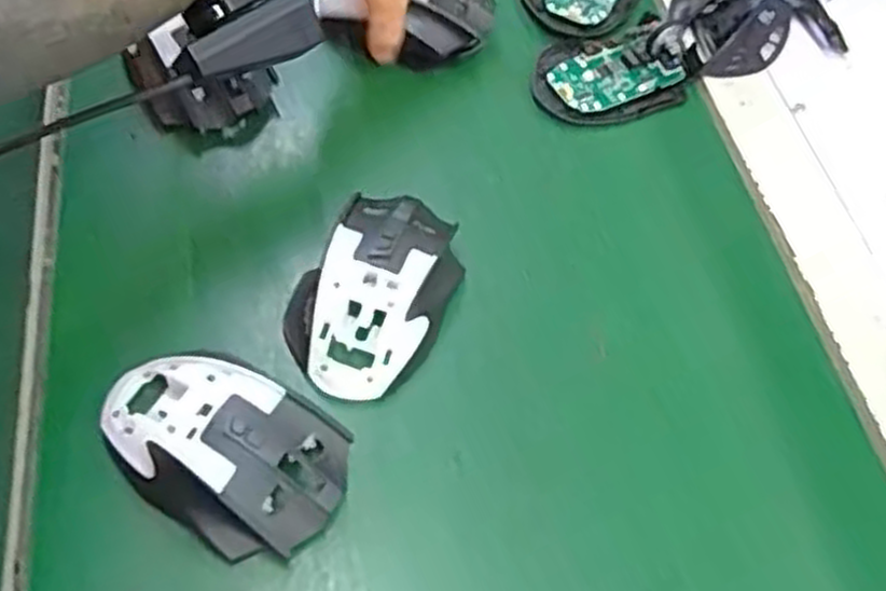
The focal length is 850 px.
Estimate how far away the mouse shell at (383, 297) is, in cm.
43.6
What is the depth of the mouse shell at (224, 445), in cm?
37.8
